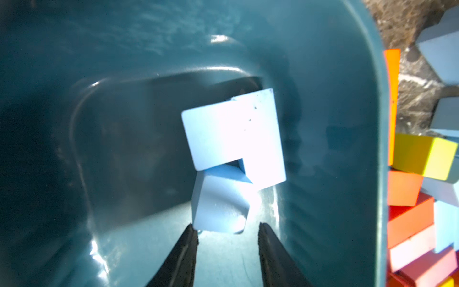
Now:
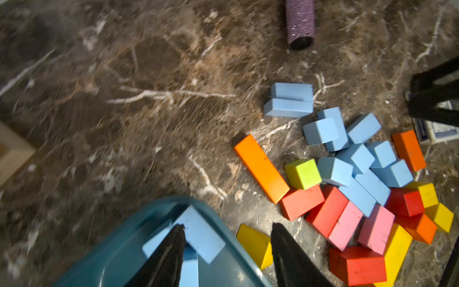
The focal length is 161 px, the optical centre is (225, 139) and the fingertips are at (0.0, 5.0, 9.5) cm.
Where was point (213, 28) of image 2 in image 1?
out of view
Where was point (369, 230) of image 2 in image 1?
[424, 267]
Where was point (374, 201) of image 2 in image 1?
[451, 242]
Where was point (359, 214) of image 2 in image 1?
[431, 244]
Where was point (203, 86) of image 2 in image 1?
out of view
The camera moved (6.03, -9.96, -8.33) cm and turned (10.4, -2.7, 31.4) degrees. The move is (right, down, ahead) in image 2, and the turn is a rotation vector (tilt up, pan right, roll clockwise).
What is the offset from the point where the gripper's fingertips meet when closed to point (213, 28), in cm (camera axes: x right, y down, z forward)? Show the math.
Same point in image 1: out of view, so can't triangulate
Estimated depth ~ 24.7 cm
Right of the camera ~ -1.8 cm
Down from the camera ~ -15.9 cm
Offset = (right, down, depth) - fingertips = (-1.8, -15.9, 24.7) - (0.0, 5.0, 9.5) = (-1.8, -20.9, 15.2) cm
Would the fingertips close on that exact spot? no
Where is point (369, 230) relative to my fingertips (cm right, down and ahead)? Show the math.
Same point in image 1: (424, 267)
Lens distortion: small
With the camera's turn undone = (424, 267) rotated by (-10.4, 2.7, -31.4) degrees = (523, 173)
Parallax in x = 523 - 369 = 154 px
Pixels from centre = 523 - 225 = 298 px
Depth = (focal length * move right - pixels from centre * move ahead) / parallax = (161 * 6.03 - 298 * (-8.33)) / 154 = (970.83 - (-2482.34)) / 154 = 3453.17 / 154 = 22.4 cm
Right of the camera ~ 20.1 cm
Down from the camera ~ 12.0 cm
Offset = (right, down, depth) - fingertips = (20.1, 12.0, 22.4) - (0.0, 5.0, 9.5) = (20.1, 7.0, 12.9) cm
Would the fingertips close on that exact spot? no
